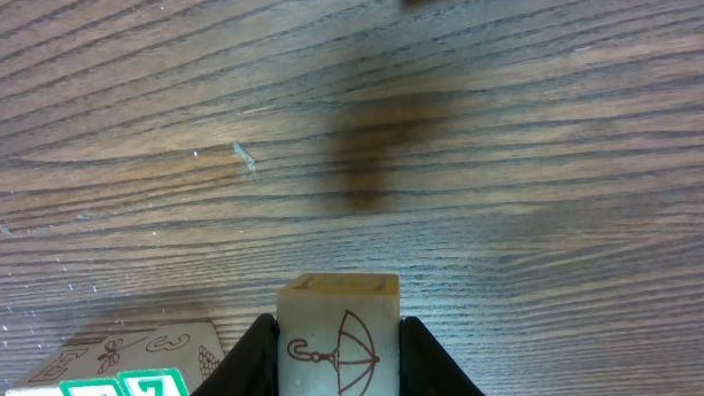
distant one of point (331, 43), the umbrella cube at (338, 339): point (331, 43)
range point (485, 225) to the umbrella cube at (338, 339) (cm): 8.5
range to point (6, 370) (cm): 20.4
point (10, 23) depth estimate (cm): 14.1
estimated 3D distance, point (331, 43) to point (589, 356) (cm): 16.7
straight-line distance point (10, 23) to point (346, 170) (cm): 14.0
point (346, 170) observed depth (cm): 14.5
